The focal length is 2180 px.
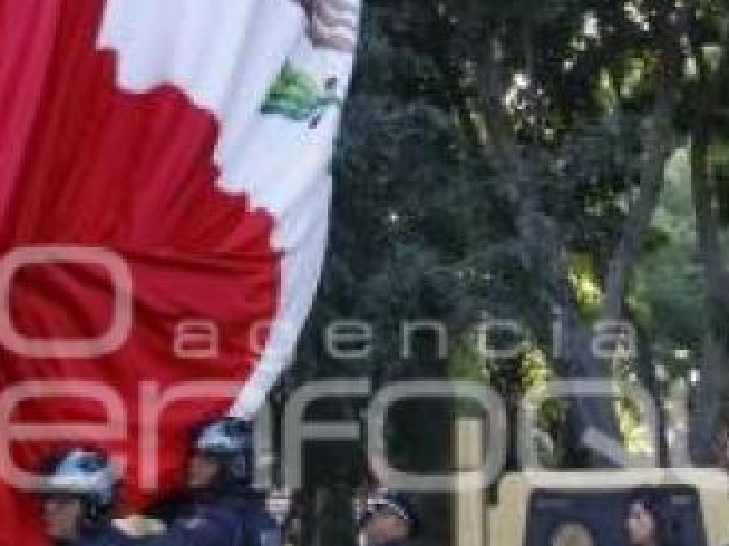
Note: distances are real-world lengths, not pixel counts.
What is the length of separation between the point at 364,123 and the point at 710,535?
3718 mm

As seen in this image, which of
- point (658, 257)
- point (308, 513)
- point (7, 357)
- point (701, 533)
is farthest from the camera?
point (658, 257)

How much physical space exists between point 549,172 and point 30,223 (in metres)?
12.9

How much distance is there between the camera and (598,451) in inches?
845

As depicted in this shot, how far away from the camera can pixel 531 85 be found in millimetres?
22199

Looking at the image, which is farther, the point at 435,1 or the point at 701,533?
the point at 435,1

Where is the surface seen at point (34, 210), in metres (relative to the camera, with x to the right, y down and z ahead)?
(-1.29, -0.25, 8.47)

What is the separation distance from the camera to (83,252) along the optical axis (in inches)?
344

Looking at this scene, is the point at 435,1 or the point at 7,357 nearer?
the point at 7,357

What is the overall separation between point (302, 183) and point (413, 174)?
6.19 metres

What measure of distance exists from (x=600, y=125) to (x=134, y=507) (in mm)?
13462

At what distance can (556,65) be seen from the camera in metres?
22.5

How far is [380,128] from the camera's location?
49.8ft

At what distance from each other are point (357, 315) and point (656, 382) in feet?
49.0

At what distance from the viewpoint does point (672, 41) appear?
873 inches

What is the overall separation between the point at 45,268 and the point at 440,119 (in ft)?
32.2

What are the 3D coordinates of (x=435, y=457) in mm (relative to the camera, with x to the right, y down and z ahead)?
(681, 1770, 20854)

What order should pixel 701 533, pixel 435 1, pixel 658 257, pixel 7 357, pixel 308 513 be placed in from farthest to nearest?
pixel 658 257 > pixel 308 513 > pixel 435 1 > pixel 701 533 > pixel 7 357

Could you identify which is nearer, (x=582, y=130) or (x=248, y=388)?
(x=248, y=388)

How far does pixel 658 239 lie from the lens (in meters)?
28.8

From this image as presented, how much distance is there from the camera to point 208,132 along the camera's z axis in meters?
9.57

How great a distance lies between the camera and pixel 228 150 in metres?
9.76

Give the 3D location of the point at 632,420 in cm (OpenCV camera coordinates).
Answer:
(365, 202, 2999)
